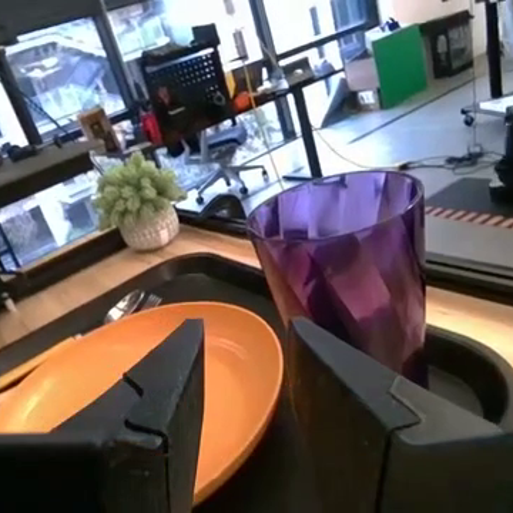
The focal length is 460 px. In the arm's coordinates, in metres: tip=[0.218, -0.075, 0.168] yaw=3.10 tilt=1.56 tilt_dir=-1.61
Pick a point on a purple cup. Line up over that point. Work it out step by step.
Purple cup: at (371, 275)
Spot straight below the gripper: below the image
Offset right in the image ≈ 0.052 m
Offset up in the image ≈ 0.099 m
Image right, in the arm's axes = (cos(yaw), sin(yaw)) = (cos(3.10), sin(3.10)) = (-0.999, 0.042)
Image up, in the arm's axes = (-sin(yaw), cos(yaw)) = (-0.042, -0.999)
Move = offset right × image right + offset up × image up = 0.052 × (-0.999, 0.042) + 0.099 × (-0.042, -0.999) = (-0.056, -0.097) m
Goal = tip + move = (0.218, -0.075) + (-0.056, -0.097) = (0.162, -0.172) m
Distance to move = √((-0.056)² + (-0.097)²) = 0.112 m
Lined up before the move (within 0.02 m)? 0.112 ≥ 0.02, so no
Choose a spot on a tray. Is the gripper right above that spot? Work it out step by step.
Tray: at (475, 379)
Spot straight below the gripper: below the image
Offset right in the image ≈ 0.117 m
Offset up in the image ≈ 0.159 m
Image right, in the arm's axes = (cos(yaw), sin(yaw)) = (cos(3.10), sin(3.10)) = (-0.999, 0.042)
Image up, in the arm's axes = (-sin(yaw), cos(yaw)) = (-0.042, -0.999)
Move = offset right × image right + offset up × image up = 0.117 × (-0.999, 0.042) + 0.159 × (-0.042, -0.999) = (-0.124, -0.154) m
Goal = tip + move = (0.218, -0.075) + (-0.124, -0.154) = (0.094, -0.229) m
Distance to move = √((-0.124)² + (-0.154)²) = 0.198 m
Lined up (within 0.02 m)? 0.198 ≥ 0.02, so no
